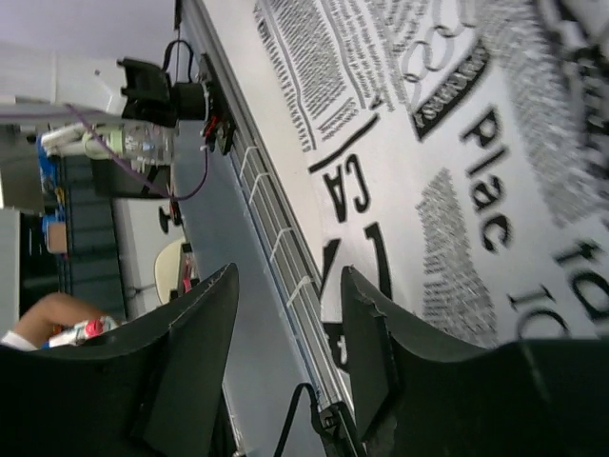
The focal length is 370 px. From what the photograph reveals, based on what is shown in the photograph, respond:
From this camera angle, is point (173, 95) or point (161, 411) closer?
point (161, 411)

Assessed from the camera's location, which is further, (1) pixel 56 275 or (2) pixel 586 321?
(1) pixel 56 275

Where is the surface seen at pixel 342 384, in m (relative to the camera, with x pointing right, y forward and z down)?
(0.037, 0.372, 0.150)

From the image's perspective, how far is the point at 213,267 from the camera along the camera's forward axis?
821 millimetres

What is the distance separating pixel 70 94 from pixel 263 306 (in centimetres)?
39.5

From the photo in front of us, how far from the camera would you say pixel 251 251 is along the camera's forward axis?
0.571 metres

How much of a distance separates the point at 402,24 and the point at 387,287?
0.469 ft

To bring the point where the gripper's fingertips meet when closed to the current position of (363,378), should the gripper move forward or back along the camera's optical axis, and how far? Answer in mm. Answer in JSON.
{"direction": "back", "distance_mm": 51}

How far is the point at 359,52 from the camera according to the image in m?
0.233

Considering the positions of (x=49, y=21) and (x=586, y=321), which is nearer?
(x=586, y=321)

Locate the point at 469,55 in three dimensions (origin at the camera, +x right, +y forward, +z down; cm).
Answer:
(7.1, 15.9, -7.7)

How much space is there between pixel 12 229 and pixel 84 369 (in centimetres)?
365.0

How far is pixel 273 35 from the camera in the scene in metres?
0.310

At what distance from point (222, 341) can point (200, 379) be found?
0.079 feet

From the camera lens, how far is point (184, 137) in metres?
0.937

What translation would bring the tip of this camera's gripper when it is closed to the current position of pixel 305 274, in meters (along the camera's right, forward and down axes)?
(0.007, 0.267, 0.028)

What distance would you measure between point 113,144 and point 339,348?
100.2 centimetres

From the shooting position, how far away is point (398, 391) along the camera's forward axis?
0.206ft

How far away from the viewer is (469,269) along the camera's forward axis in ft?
0.534

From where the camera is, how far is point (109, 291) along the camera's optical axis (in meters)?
2.626

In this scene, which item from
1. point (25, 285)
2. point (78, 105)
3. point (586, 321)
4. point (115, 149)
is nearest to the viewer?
point (586, 321)

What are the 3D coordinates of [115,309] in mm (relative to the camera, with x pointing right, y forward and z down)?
(-1311, 2563, 523)

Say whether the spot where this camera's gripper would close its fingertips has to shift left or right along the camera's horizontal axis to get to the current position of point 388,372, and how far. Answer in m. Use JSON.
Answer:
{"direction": "right", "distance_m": 0.022}

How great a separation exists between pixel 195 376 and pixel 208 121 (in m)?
0.610

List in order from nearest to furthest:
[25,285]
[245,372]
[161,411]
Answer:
[161,411], [245,372], [25,285]

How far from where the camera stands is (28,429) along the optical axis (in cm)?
4.2

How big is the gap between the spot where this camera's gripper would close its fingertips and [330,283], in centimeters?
7.2
